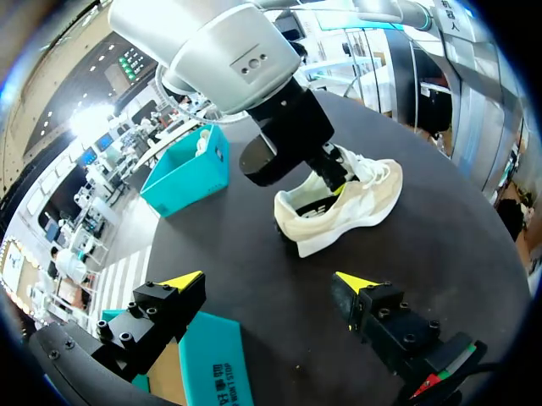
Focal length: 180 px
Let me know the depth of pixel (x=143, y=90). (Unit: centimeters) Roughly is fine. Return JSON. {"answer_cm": 421}
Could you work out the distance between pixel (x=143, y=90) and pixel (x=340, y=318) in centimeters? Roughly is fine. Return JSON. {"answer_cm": 751}
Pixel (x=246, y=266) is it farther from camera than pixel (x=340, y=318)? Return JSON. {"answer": true}
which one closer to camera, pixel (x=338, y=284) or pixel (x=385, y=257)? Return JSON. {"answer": "pixel (x=338, y=284)"}
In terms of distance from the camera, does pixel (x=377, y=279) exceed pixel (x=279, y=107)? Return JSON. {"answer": true}
